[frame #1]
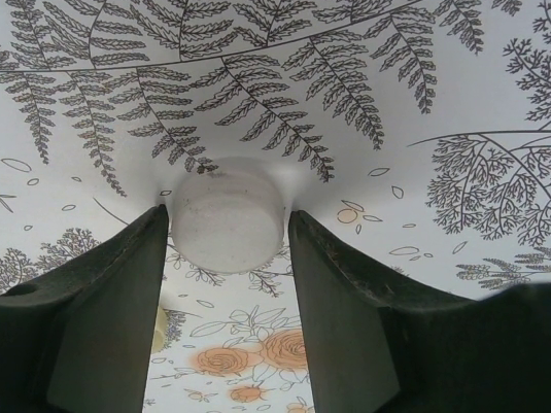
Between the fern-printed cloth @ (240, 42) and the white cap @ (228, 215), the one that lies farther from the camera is the white cap.
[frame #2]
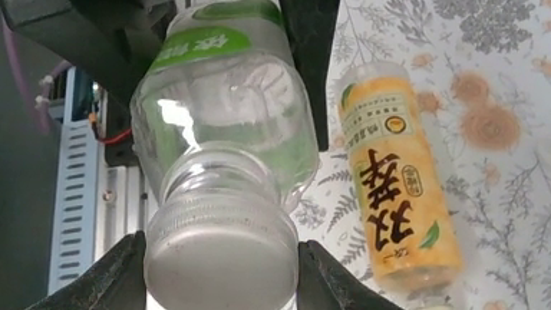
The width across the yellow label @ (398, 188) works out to 59 mm.
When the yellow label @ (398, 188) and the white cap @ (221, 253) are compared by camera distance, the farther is the yellow label.
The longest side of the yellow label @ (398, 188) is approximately 162 mm.
